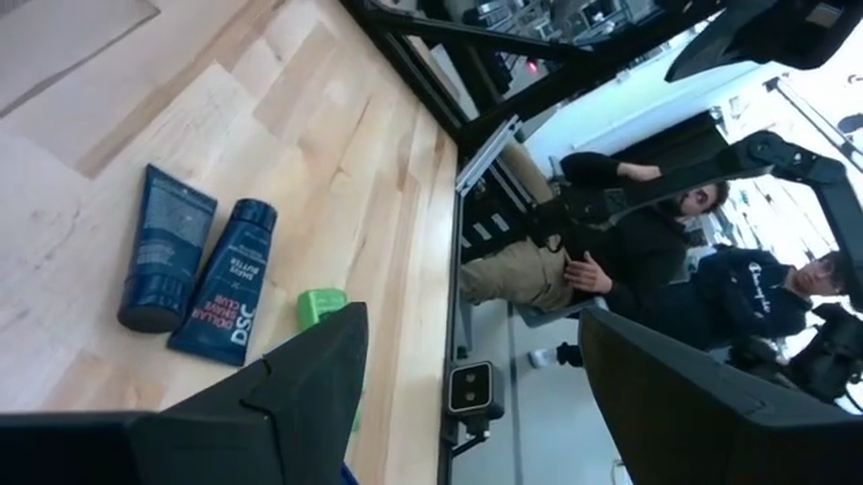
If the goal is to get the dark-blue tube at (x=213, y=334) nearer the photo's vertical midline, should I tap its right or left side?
left
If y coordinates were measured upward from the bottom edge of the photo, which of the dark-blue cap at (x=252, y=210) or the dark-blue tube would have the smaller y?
the dark-blue tube
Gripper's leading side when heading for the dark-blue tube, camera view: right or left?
left
